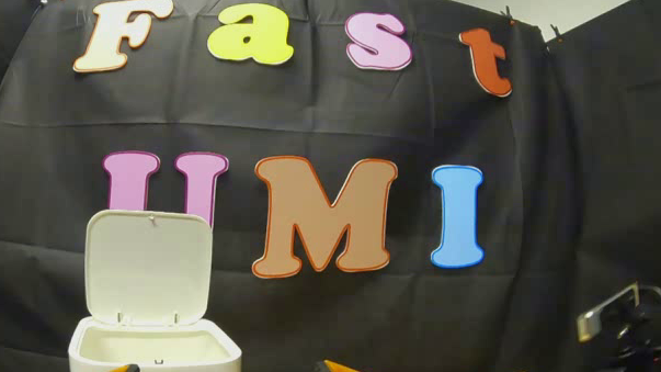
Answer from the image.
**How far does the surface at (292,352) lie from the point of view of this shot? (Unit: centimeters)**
Looks like 74.9 centimeters.

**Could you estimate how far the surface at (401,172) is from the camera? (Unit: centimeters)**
I'd say 82.5 centimeters.

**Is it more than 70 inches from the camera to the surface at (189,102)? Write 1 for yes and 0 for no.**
0

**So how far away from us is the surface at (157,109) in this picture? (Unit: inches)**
Around 29.5 inches.

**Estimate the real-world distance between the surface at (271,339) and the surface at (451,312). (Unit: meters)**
Roughly 0.454 meters.

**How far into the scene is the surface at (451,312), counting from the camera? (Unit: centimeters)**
About 79.1 centimeters.

